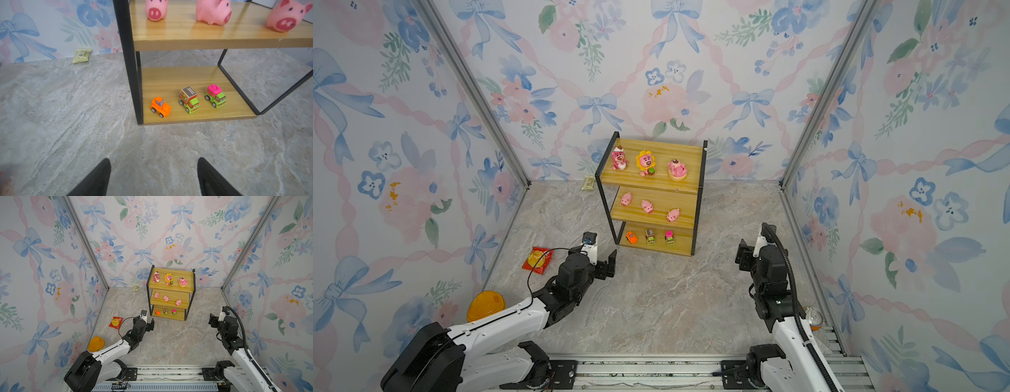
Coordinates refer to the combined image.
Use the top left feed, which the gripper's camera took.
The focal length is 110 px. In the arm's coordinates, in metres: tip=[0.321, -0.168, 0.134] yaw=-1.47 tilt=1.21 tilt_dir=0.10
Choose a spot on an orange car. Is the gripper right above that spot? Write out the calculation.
Orange car: at (159, 107)
Where the gripper would land: (153, 186)
Offset right in the picture ≈ 0.015 m
Offset up in the picture ≈ 0.128 m
Picture right, in the arm's axes = (cos(yaw), sin(yaw)) = (cos(-1.47), sin(-1.47)) = (0.101, -0.995)
Picture up, in the arm's axes = (-sin(yaw), cos(yaw)) = (0.995, 0.101)
Move = offset right · picture right + offset up · picture up = 0.015 · (0.101, -0.995) + 0.128 · (0.995, 0.101) = (0.129, -0.002) m
New position = tip + move = (0.321, -0.168) + (0.129, -0.002) = (0.450, -0.170) m
Length of the move = √(0.129² + (-0.002)²) = 0.129 m
Lined up (within 0.02 m)? 0.129 ≥ 0.02, so no
